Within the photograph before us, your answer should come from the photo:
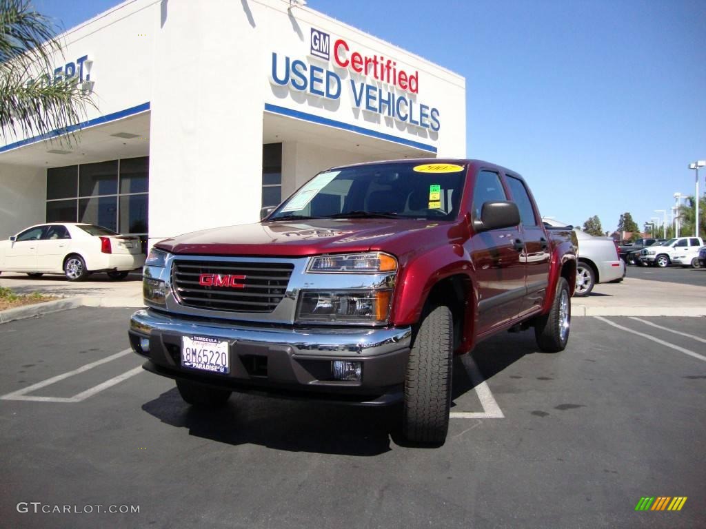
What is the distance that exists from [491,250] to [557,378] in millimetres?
1728

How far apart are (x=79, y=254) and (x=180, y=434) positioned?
11.4 meters

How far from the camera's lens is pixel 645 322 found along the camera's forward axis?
8273mm

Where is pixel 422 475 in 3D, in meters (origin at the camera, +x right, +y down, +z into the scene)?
(0.37, 1.12, 2.95)

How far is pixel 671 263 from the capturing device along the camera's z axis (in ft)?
104

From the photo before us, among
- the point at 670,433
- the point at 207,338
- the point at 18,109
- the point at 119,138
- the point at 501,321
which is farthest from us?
the point at 119,138

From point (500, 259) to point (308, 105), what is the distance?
10193mm

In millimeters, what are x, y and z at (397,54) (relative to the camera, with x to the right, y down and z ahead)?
(1252, -5930, 15633)

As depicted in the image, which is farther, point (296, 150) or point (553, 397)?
point (296, 150)

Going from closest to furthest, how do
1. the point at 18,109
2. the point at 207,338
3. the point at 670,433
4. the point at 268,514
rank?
the point at 268,514 → the point at 207,338 → the point at 670,433 → the point at 18,109

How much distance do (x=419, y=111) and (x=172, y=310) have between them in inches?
559

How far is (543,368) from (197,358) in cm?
364

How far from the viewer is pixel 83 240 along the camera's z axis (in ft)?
43.9

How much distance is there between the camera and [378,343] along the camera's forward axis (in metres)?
2.75

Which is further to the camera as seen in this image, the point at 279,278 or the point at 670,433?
the point at 670,433

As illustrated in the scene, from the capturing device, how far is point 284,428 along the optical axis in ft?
12.1

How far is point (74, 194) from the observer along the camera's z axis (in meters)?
20.6

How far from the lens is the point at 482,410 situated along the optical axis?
4090mm

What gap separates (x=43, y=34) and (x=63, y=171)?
42.0 ft

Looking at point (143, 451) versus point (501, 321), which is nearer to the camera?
point (143, 451)

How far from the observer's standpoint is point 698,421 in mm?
3838

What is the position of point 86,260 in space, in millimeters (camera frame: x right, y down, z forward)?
(-6385, -91, 13305)

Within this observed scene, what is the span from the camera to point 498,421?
3822 mm
